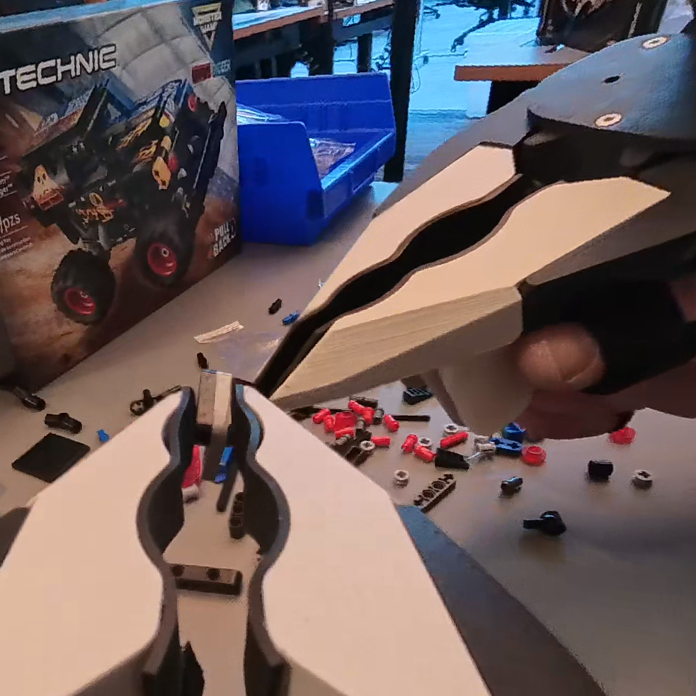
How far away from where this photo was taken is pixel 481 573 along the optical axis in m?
0.08

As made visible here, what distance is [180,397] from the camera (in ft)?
0.40

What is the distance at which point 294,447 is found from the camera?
108 millimetres

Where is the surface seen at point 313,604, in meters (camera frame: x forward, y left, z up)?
(0.073, 0.005, -0.035)

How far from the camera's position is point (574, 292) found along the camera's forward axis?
0.499ft

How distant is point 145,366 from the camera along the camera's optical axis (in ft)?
1.23

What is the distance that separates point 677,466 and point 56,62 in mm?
377

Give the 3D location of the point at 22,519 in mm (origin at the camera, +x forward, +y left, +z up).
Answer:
(79, 52, -27)

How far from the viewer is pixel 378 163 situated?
64.4 centimetres

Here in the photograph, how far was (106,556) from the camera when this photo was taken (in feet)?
0.24

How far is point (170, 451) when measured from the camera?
103mm

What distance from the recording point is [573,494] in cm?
28.1

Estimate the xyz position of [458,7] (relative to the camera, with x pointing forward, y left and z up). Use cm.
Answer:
(572.0, -78.0, 270.3)
